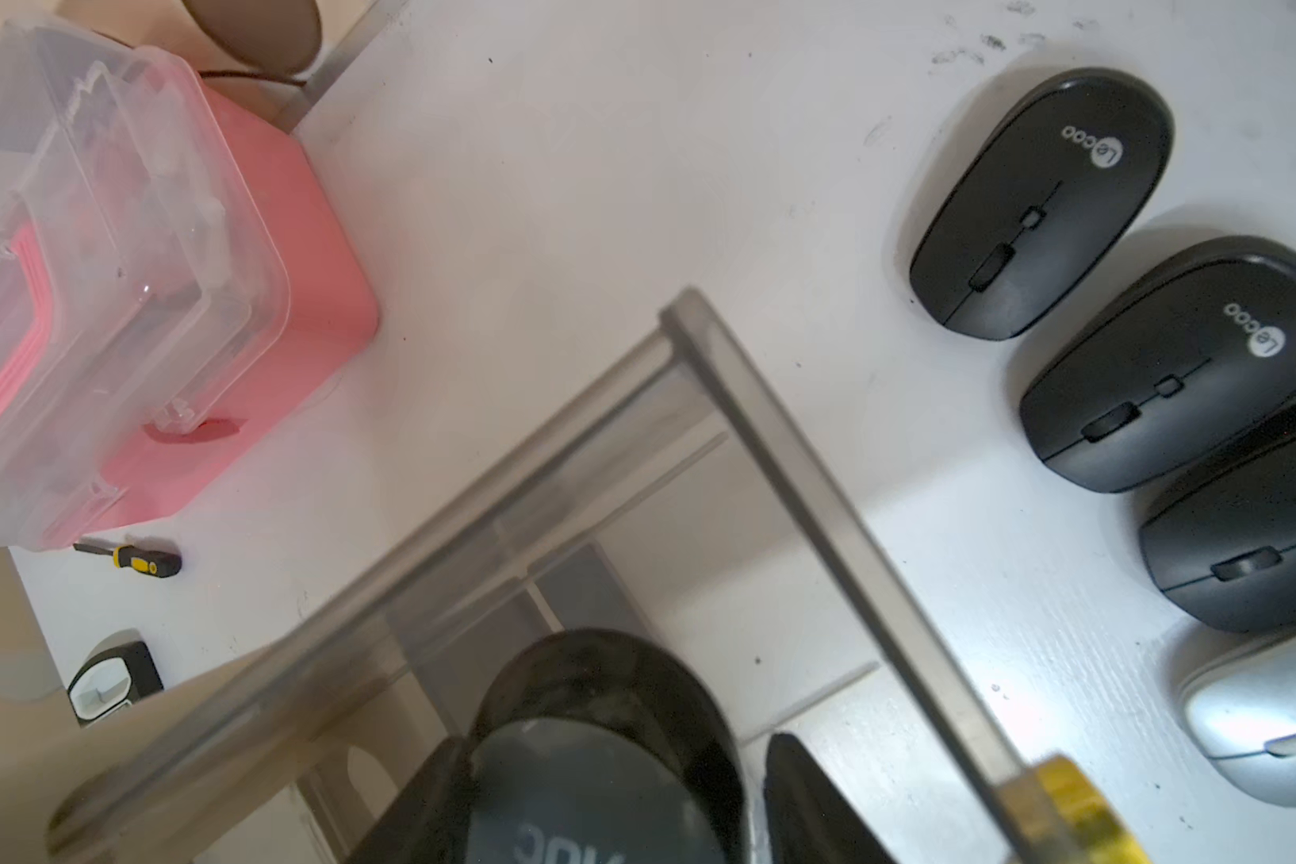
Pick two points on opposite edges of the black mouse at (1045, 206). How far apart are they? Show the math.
Actual span ≈ 5.6 cm
Opposite edges: (978, 155), (1105, 251)
Span in pixels = sqrt((1105 - 978)^2 + (251 - 155)^2) = 159 px
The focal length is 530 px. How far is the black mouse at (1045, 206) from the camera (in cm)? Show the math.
Distance from the camera = focal length * actual span / span in pixels = 530 * 5.6 / 159 = 18.7 cm
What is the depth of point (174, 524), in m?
0.400
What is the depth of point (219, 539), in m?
0.383
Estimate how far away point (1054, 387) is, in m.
0.208
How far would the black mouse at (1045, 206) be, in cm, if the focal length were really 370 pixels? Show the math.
Distance from the camera = focal length * actual span / span in pixels = 370 * 5.6 / 159 = 13.0 cm
